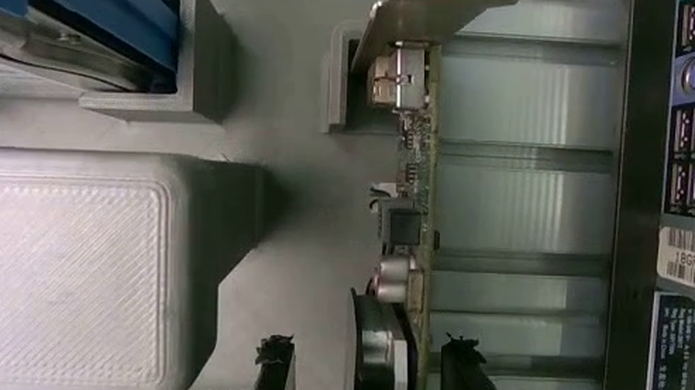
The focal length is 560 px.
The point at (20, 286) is 142 millimeters above the table.
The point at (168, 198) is 141 millimeters above the table.
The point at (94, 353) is 142 millimeters above the table.
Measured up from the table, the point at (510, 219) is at 0 millimeters.
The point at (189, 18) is 40 millimeters above the table.
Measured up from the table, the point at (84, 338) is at 142 millimeters.
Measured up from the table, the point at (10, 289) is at 142 millimeters.
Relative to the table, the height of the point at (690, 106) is 28 millimeters.
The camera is 202 millimeters above the table.
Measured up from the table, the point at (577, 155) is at 0 millimeters.
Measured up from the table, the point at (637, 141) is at 15 millimeters.
